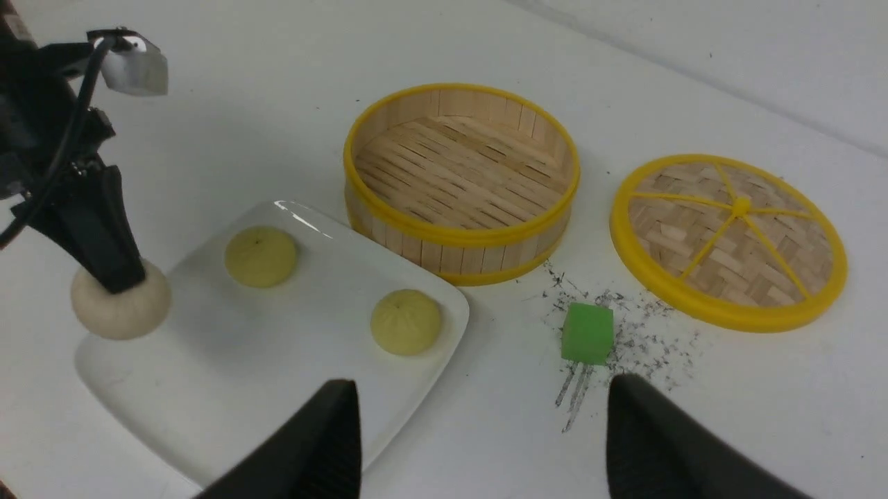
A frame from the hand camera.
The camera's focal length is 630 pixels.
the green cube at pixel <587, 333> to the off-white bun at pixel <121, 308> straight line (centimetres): 33.1
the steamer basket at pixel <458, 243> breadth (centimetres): 22.6
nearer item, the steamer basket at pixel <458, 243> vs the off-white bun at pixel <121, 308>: off-white bun
